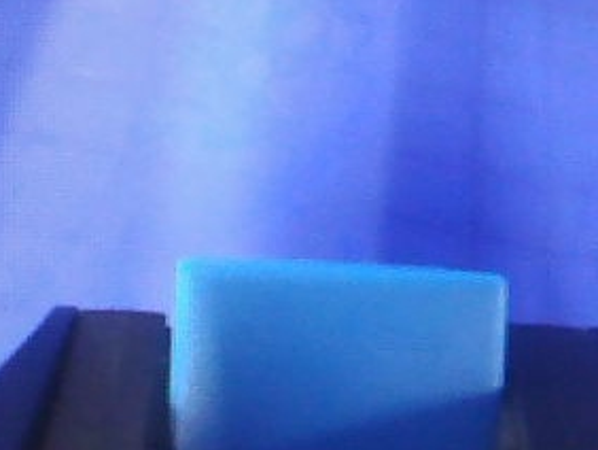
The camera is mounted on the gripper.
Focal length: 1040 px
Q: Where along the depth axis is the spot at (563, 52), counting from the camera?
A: Approximately 0.428 m.
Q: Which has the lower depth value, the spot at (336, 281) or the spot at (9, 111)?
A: I'd say the spot at (336, 281).
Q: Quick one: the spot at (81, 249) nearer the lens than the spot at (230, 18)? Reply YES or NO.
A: YES
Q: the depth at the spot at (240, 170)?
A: Estimated at 0.367 m.
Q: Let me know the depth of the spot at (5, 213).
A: Looks like 0.339 m.
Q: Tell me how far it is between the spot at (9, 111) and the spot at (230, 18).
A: Just about 0.092 m.
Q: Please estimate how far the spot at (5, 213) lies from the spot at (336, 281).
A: approx 0.254 m
